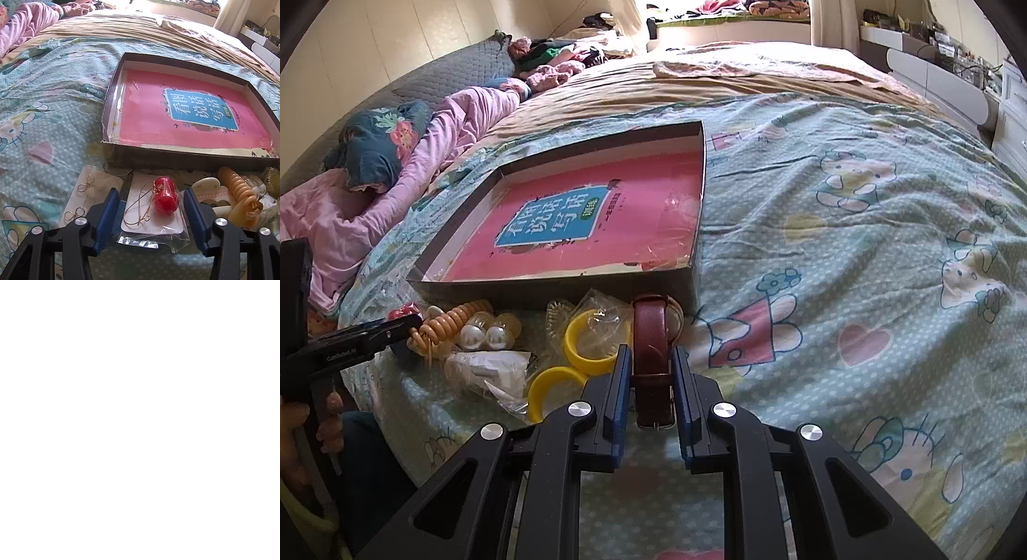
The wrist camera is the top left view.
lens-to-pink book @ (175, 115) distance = 0.214 m
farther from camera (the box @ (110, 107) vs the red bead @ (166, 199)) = the box
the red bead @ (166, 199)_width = 0.018 m
